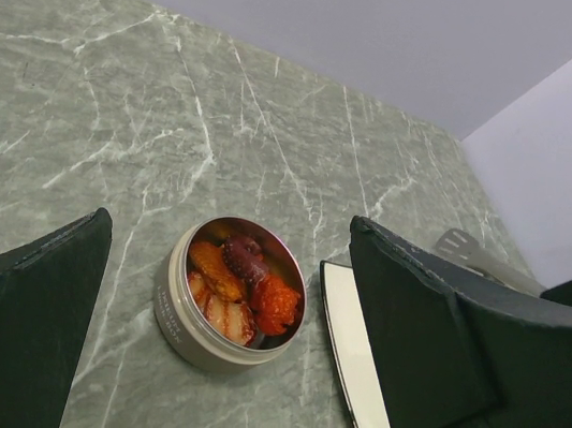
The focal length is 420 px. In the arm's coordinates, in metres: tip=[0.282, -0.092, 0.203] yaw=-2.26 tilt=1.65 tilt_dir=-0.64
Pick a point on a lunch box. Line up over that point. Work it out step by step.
Lunch box: at (180, 319)
Going straight down, the gripper lands at: (77, 379)
Error right in the image ≈ 0.048 m
Error up in the image ≈ 0.036 m
Image right, in the arm's axes = (cos(yaw), sin(yaw)) = (cos(-2.26), sin(-2.26)) = (-0.636, -0.772)
Image up, in the arm's axes = (-sin(yaw), cos(yaw)) = (0.772, -0.636)
Move = error right × image right + error up × image up = 0.048 × (-0.636, -0.772) + 0.036 × (0.772, -0.636) = (-0.003, -0.060) m
Goal = tip + move = (0.282, -0.092) + (-0.003, -0.060) = (0.279, -0.152) m
Length of the move = √((-0.003)² + (-0.060)²) = 0.060 m
Lined up before the move (within 0.02 m)? 0.060 ≥ 0.02, so no
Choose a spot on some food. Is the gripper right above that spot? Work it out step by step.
Food: at (245, 283)
Going straight down, the gripper lands at: (77, 379)
Error right in the image ≈ 0.091 m
Error up in the image ≈ 0.071 m
Image right, in the arm's axes = (cos(yaw), sin(yaw)) = (cos(-2.26), sin(-2.26)) = (-0.636, -0.772)
Image up, in the arm's axes = (-sin(yaw), cos(yaw)) = (0.772, -0.636)
Move = error right × image right + error up × image up = 0.091 × (-0.636, -0.772) + 0.071 × (0.772, -0.636) = (-0.003, -0.115) m
Goal = tip + move = (0.282, -0.092) + (-0.003, -0.115) = (0.279, -0.207) m
Length of the move = √((-0.003)² + (-0.115)²) = 0.115 m
Lined up (within 0.02 m)? 0.115 ≥ 0.02, so no
